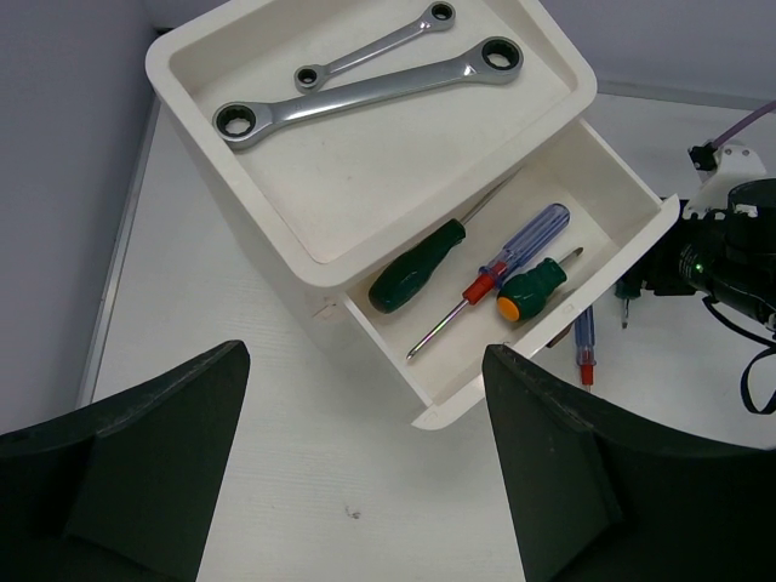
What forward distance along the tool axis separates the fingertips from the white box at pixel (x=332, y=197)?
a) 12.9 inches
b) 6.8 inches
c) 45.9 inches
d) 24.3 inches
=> b
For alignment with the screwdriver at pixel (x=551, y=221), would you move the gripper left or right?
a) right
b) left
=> a
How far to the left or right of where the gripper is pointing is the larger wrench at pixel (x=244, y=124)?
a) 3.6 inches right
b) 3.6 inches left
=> b
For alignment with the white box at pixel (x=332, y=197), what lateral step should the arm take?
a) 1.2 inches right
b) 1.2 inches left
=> b
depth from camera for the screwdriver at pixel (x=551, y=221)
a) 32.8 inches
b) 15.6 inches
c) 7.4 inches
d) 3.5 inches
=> b
